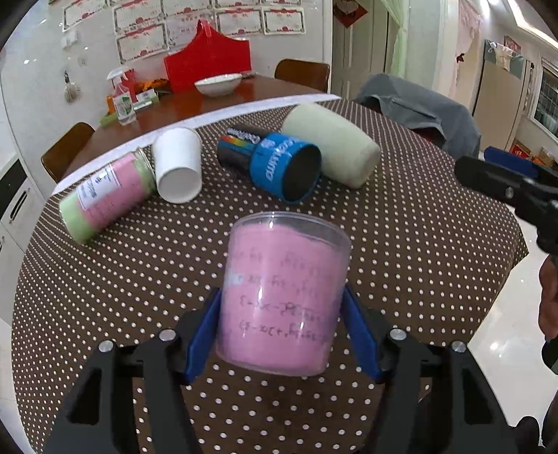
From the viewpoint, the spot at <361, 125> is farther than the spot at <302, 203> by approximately 15.8 cm.
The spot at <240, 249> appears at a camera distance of 9.7 cm.
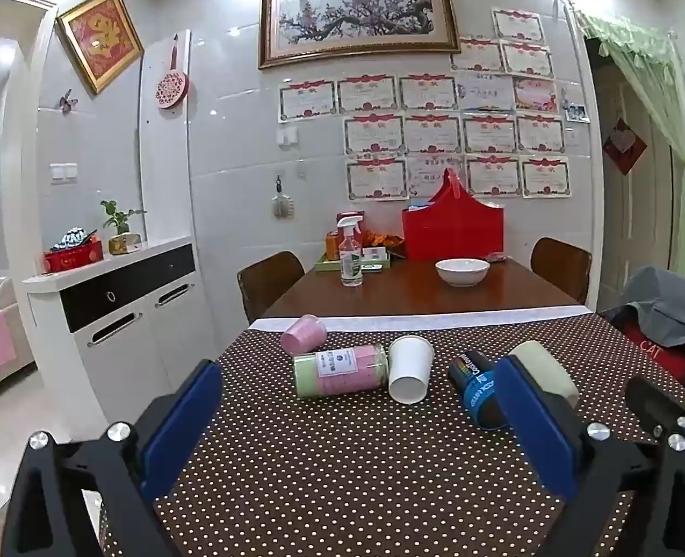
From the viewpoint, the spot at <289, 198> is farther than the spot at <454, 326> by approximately 79.6 cm.
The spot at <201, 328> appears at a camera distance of 161.5 cm.
